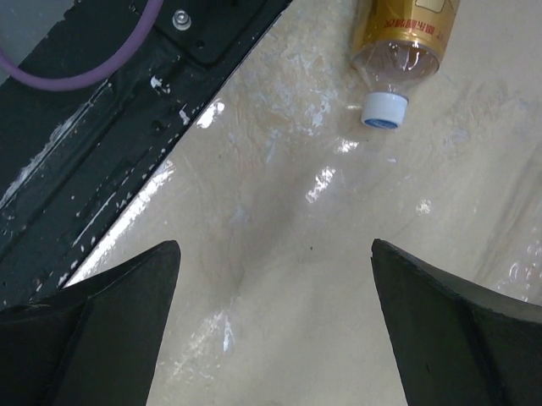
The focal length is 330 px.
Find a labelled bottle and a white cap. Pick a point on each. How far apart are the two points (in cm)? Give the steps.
Labelled bottle: pixel (401, 35), depth ≈ 21.2 cm
White cap: pixel (384, 109), depth ≈ 23.1 cm
Difference in the image plane ≈ 4.3 cm
Depth difference = 23.1 - 21.2 = 1.9 cm
Total distance = √(difference in the image plane² + depth difference²) = √(4.3² + 1.9²) = 4.7 cm
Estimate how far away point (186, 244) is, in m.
0.250
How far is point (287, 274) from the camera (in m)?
0.262
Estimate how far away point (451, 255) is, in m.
0.285
